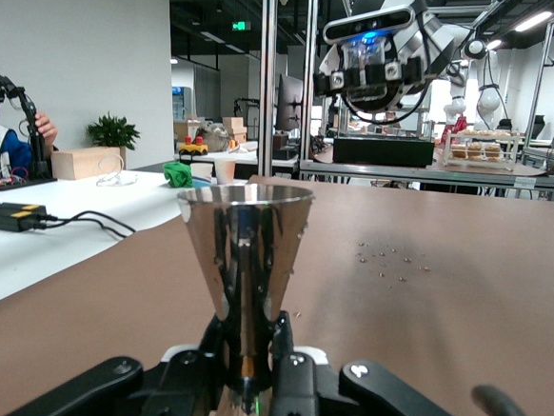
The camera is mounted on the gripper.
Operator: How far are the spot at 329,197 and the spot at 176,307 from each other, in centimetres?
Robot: Approx. 69.9 centimetres
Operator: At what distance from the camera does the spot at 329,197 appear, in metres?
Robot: Approx. 1.062 metres
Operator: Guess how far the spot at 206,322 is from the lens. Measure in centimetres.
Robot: Approx. 40.6 centimetres
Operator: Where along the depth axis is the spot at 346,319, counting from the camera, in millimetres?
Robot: Approx. 423 millimetres
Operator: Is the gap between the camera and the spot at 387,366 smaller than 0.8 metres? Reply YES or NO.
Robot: YES
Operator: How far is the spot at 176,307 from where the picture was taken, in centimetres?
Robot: Approx. 43.4 centimetres
